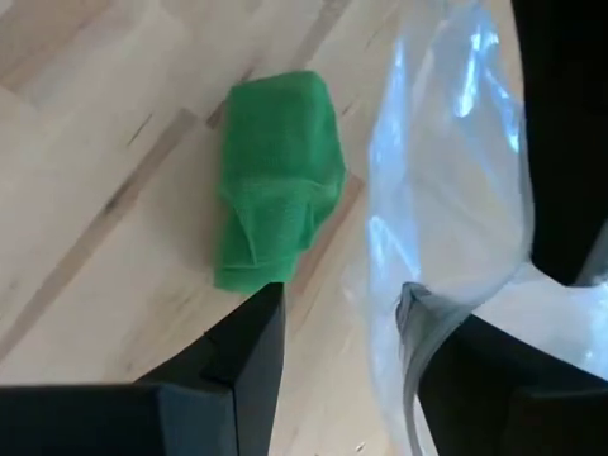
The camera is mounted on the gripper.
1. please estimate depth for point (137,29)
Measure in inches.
8.7 in
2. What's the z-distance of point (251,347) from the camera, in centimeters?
7.0 cm
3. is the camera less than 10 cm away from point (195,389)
yes
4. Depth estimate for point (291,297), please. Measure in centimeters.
24.1 cm
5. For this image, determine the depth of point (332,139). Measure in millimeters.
218 mm
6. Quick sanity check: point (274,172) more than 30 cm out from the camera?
no
